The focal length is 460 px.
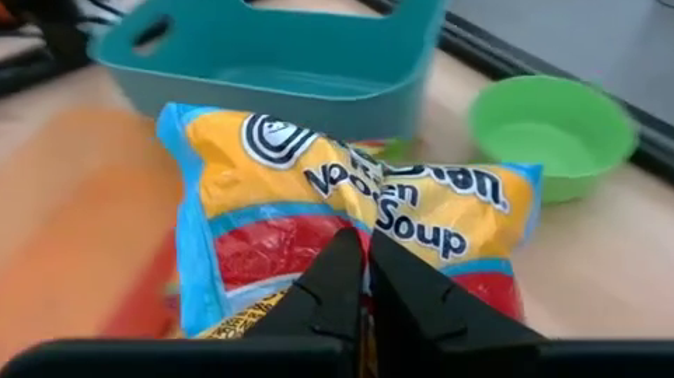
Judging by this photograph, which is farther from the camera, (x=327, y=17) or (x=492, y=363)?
(x=327, y=17)

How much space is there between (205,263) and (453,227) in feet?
0.210

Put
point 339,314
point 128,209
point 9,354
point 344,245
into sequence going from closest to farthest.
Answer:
point 339,314
point 344,245
point 9,354
point 128,209

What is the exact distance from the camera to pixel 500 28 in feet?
6.866

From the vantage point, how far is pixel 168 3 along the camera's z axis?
427 mm

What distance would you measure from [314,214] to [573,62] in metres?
2.087

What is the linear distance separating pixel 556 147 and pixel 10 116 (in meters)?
0.586

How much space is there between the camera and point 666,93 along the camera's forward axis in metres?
1.704

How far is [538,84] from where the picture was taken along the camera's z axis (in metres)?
0.394

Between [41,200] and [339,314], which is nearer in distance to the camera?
[339,314]

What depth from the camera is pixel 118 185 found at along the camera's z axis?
0.416 metres

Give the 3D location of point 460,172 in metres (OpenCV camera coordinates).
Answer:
(0.034, -0.005, 0.129)

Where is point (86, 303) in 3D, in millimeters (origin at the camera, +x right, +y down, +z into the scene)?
(-190, 87, 335)

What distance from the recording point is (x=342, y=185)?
0.114 meters

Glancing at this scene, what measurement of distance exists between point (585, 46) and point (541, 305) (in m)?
1.998

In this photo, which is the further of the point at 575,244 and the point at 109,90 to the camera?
the point at 109,90

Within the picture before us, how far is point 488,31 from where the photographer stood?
6.842 ft

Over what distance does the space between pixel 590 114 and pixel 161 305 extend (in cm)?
37.4

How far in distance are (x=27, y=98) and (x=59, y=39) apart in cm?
8.3

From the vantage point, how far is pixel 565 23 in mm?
2076

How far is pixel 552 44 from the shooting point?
1.974 m

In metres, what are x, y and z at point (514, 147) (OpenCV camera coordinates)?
(0.154, -0.036, 0.399)

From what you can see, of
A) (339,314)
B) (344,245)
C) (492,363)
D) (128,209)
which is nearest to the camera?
(492,363)
